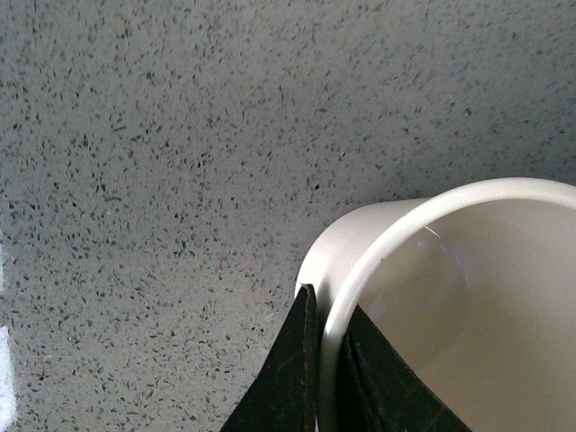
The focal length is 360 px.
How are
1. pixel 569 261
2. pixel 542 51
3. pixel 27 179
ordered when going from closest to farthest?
pixel 569 261, pixel 27 179, pixel 542 51

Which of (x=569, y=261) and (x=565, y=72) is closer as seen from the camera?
(x=569, y=261)

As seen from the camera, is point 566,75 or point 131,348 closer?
point 131,348

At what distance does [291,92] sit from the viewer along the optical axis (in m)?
0.17

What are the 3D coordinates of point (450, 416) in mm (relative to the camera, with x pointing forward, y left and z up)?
(59, -27, -33)

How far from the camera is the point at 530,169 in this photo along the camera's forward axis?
18.2 centimetres

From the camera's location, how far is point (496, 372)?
0.451 ft

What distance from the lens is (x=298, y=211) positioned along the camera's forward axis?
0.17 meters

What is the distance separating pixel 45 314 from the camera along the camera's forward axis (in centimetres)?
15.4

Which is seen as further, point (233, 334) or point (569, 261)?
point (233, 334)

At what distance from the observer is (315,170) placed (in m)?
0.17

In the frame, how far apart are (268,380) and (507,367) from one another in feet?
0.37

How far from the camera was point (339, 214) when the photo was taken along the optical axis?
0.556ft

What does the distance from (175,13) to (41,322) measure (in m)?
0.15

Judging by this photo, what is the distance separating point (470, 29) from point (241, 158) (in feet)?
0.43

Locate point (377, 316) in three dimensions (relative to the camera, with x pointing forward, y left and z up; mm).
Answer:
(170, -42, -47)

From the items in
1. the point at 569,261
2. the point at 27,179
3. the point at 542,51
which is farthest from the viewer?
the point at 542,51

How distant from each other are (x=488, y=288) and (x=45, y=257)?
7.48 inches

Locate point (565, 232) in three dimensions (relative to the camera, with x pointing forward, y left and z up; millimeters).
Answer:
(98, -76, -4)

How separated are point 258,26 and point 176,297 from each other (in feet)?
0.42

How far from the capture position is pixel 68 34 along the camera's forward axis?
0.16 meters

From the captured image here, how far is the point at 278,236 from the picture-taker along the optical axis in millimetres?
166

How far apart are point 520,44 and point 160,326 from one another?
222 mm
